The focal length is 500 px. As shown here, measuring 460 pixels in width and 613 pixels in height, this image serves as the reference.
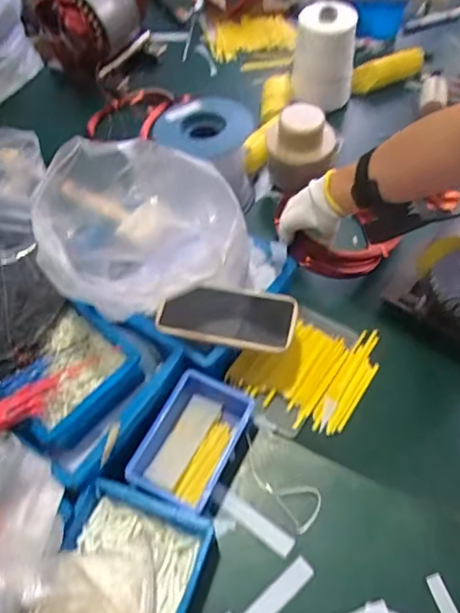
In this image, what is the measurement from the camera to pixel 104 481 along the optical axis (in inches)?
21.65

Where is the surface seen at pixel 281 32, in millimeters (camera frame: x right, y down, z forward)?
(128, -687, 1275)

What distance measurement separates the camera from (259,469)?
1.945 feet

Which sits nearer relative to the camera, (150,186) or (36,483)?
(36,483)

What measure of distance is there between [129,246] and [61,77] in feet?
2.225

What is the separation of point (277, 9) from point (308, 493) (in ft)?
4.075

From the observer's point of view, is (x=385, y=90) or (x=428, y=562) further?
(x=385, y=90)

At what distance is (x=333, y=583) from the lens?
53.0cm

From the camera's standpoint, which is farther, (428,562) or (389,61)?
(389,61)

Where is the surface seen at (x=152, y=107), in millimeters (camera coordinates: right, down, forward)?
(-160, -413, 1054)

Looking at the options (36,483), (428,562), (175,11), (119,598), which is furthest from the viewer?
(175,11)

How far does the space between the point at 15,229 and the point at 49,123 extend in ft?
2.216

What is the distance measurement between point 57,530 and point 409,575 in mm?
371

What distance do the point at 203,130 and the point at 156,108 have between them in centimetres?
27.0

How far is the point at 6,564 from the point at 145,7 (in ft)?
3.735

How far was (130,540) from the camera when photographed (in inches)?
21.05

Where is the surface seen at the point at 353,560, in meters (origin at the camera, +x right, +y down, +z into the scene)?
(0.136, 0.278, 0.544)

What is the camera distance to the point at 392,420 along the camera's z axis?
71.5cm

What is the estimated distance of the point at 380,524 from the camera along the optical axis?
1.866ft

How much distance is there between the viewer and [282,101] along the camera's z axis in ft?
3.361

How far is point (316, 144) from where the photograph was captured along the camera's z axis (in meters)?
0.823

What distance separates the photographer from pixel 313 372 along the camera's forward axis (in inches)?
26.36

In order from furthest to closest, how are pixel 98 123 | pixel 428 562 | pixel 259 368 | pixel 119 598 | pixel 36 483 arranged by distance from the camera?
1. pixel 98 123
2. pixel 259 368
3. pixel 428 562
4. pixel 36 483
5. pixel 119 598
